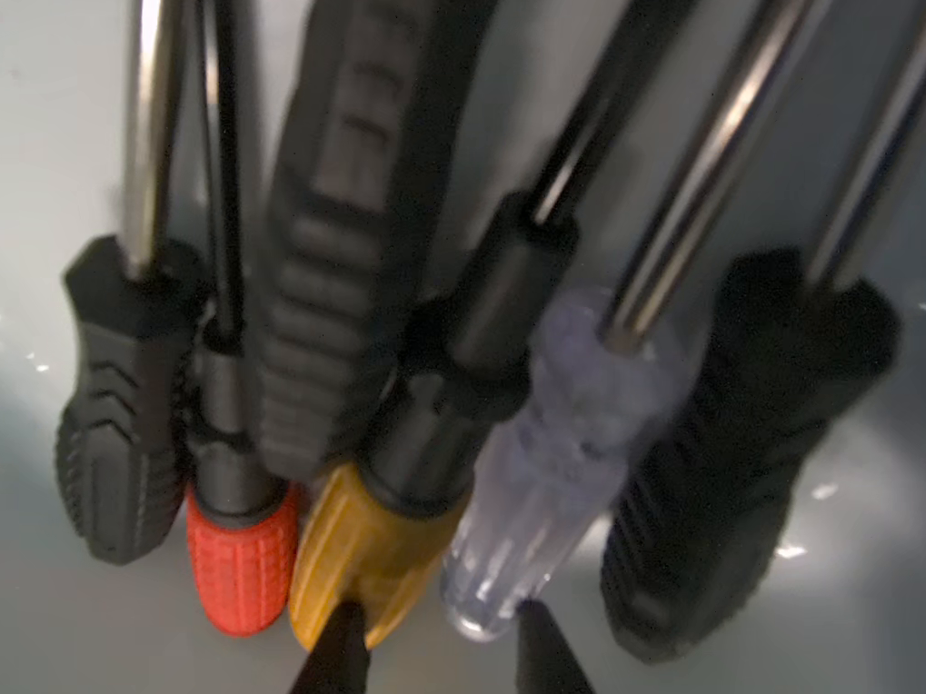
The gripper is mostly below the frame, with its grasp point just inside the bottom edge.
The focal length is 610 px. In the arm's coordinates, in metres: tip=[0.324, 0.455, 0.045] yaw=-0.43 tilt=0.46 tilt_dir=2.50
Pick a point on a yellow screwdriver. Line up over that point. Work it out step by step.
Yellow screwdriver: pixel (367, 569)
Where the gripper would land: (495, 582)
Offset right in the image ≈ -0.015 m
Offset up in the image ≈ 0.011 m
Image right, in the arm's axes = (cos(yaw), sin(yaw)) = (cos(-0.43), sin(-0.43)) = (0.909, -0.417)
Image up, in the arm's axes = (-sin(yaw), cos(yaw)) = (0.417, 0.909)
Move = offset right * image right + offset up * image up = -0.015 * (0.909, -0.417) + 0.011 * (0.417, 0.909) = (-0.009, 0.016) m
Target = tip + move = (0.324, 0.455) + (-0.009, 0.016) = (0.315, 0.471) m
Distance to move = sqrt((-0.009)^2 + 0.016^2) = 0.018 m
Lined up already (within 0.02 m)? 0.018 < 0.02, so yes
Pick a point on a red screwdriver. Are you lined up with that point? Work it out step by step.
Red screwdriver: pixel (239, 569)
Where the gripper would land: (495, 582)
Offset right in the image ≈ -0.042 m
Offset up in the image ≈ 0.001 m
Image right, in the arm's axes = (cos(yaw), sin(yaw)) = (cos(-0.43), sin(-0.43)) = (0.909, -0.417)
Image up, in the arm's axes = (-sin(yaw), cos(yaw)) = (0.417, 0.909)
Move = offset right * image right + offset up * image up = -0.042 * (0.909, -0.417) + 0.001 * (0.417, 0.909) = (-0.038, 0.018) m
Target = tip + move = (0.324, 0.455) + (-0.038, 0.018) = (0.286, 0.473) m
Distance to move = sqrt((-0.038)^2 + 0.018^2) = 0.042 m
Lined up (within 0.02 m)? 0.042 >= 0.02, so no
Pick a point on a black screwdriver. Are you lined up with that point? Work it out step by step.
Black screwdriver: pixel (121, 433)
Where the gripper would land: (495, 582)
Offset right in the image ≈ -0.049 m
Offset up in the image ≈ 0.033 m
Image right, in the arm's axes = (cos(yaw), sin(yaw)) = (cos(-0.43), sin(-0.43)) = (0.909, -0.417)
Image up, in the arm's axes = (-sin(yaw), cos(yaw)) = (0.417, 0.909)
Move = offset right * image right + offset up * image up = -0.049 * (0.909, -0.417) + 0.033 * (0.417, 0.909) = (-0.031, 0.050) m
Target = tip + move = (0.324, 0.455) + (-0.031, 0.050) = (0.293, 0.505) m
Distance to move = sqrt((-0.031)^2 + 0.050^2) = 0.059 m
Lined up (within 0.02 m)? 0.059 >= 0.02, so no
